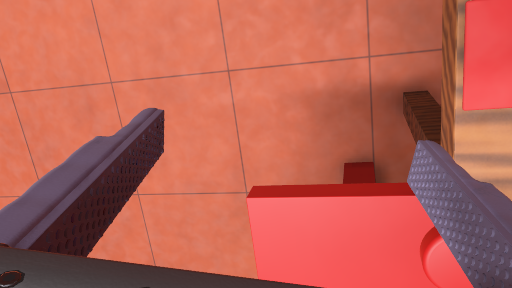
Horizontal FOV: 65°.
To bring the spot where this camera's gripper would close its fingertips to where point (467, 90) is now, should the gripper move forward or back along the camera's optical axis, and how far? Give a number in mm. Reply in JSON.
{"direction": "forward", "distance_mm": 77}

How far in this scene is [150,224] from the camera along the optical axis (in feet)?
4.487

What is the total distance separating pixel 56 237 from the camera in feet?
0.355

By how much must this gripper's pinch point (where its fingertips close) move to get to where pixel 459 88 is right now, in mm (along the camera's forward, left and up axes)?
(81, -131, 41)

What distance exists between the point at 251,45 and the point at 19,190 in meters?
1.021

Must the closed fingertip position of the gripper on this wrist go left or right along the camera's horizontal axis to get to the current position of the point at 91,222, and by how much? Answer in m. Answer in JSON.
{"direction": "left", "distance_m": 0.070}

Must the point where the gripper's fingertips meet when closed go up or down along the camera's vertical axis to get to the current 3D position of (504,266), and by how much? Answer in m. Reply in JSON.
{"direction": "down", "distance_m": 0.036}

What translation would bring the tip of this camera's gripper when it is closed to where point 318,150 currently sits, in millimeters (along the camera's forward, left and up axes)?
(934, -162, -18)

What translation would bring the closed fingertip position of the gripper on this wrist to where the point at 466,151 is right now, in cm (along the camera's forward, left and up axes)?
(9.5, -14.3, -0.5)

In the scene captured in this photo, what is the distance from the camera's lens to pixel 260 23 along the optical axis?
1063mm

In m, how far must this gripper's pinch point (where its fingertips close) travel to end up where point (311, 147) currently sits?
0.947

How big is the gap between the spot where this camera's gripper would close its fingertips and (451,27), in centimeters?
17.2

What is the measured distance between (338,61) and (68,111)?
34.04 inches

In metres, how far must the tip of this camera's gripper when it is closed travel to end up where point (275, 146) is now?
0.961

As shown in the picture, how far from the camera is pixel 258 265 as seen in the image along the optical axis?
71.0 cm

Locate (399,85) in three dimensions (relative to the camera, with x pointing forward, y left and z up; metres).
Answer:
(1.033, -0.370, 0.151)

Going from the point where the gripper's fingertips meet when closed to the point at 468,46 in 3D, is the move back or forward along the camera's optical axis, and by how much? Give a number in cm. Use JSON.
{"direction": "forward", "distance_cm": 6.8}

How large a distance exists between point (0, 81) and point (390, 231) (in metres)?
1.301

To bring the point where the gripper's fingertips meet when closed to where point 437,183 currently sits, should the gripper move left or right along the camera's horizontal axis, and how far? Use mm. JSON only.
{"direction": "right", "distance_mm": 62}

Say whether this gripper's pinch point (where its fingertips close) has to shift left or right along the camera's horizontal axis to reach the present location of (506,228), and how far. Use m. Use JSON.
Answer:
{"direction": "right", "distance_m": 0.063}
